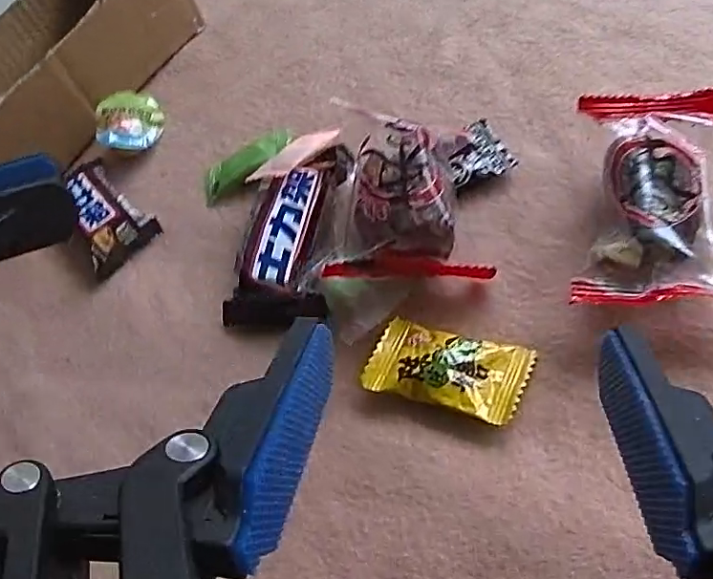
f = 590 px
Operator: What's the camera depth reading for pixel (137, 133)?
A: 45 cm
B: 29 cm
Robot: B
Operator: Check which of pixel (146, 71) and pixel (234, 189) is farther from the camera.
A: pixel (146, 71)
B: pixel (234, 189)
Robot: A
Operator: Estimate how far from the lens pixel (378, 161) is.
A: 27 cm
B: 18 cm
Robot: B
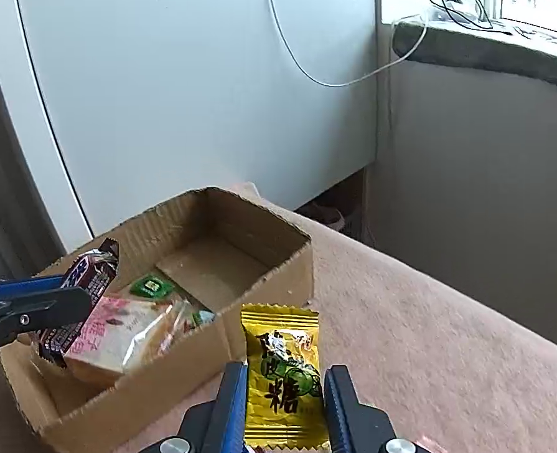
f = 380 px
Operator: What's the camera depth reading for pixel (318, 301)?
A: 61 cm
B: 113 cm
C: 208 cm
D: 33 cm
Robot: D
Operator: Check which of pixel (543, 136) and pixel (469, 108) is farther from the camera.
A: pixel (543, 136)
B: pixel (469, 108)
Robot: B
Operator: Estimate how far from the lens pixel (12, 97) is.
A: 53 cm
B: 29 cm
C: 170 cm
D: 95 cm
Robot: B
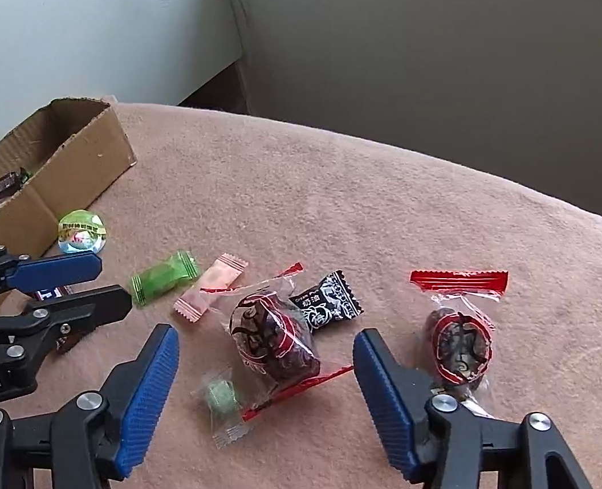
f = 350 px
Operator: What's the camera depth reading for pixel (146, 420)?
A: 1 cm
B: 4 cm
C: 8 cm
D: 2 cm
Robot: C
Operator: Check which of pixel (490, 16) and pixel (132, 449) is farther from the camera.
A: pixel (132, 449)
B: pixel (490, 16)
Robot: B
Operator: Estimate how far from the lens pixel (252, 3) is.
A: 61 cm
B: 107 cm
C: 35 cm
D: 20 cm
Robot: A
